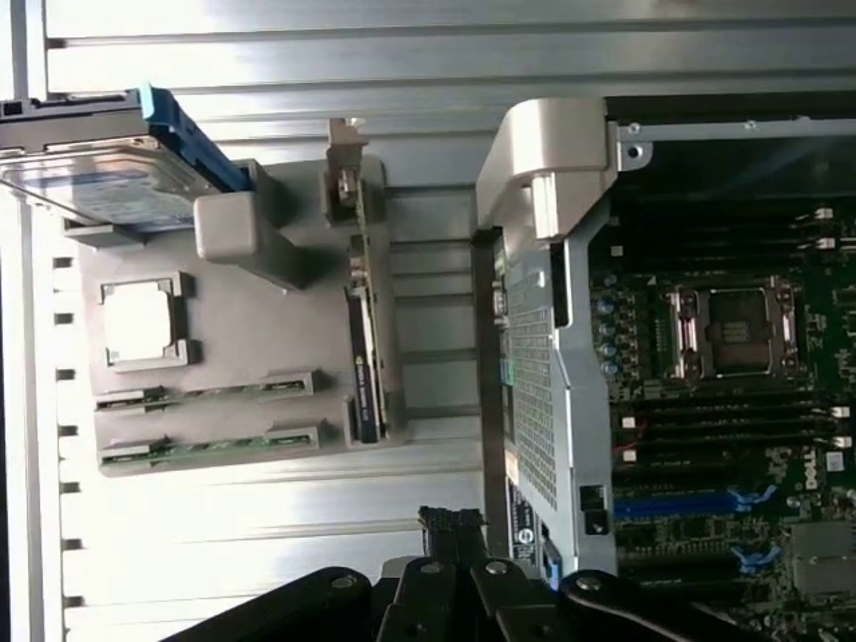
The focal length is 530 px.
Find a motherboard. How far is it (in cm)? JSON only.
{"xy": [724, 301], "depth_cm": 36.8}
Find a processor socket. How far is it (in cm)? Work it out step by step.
Pixel: (736, 331)
Edges: (675, 332), (795, 325)
Apparent size = sqrt((795 - 675)**2 + (332 - 325)**2) = 120 px
Actual size ~ 8.7 cm
Depth = focal length * actual size / apparent size = 530 * 8.7 / 120 = 38.4 cm
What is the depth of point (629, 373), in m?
0.366
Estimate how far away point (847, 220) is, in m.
0.376
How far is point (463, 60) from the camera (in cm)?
38.7
